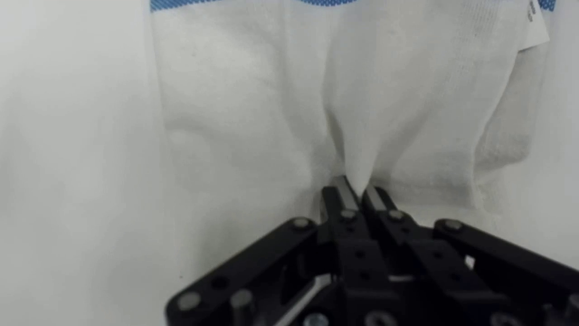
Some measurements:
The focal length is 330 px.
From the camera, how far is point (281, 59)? 162 millimeters from the camera.
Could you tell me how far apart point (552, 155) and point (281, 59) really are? They're about 149 millimeters apart.
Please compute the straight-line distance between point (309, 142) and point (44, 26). Straight line: 159 millimeters.
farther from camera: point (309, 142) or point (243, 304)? Point (309, 142) is deeper.
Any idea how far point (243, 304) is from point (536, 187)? My estimate is 171 millimeters.
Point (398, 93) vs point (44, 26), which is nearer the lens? Point (398, 93), I think.
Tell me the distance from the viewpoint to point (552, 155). Depth: 173 millimeters.
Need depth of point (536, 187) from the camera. Close to 176 millimeters.
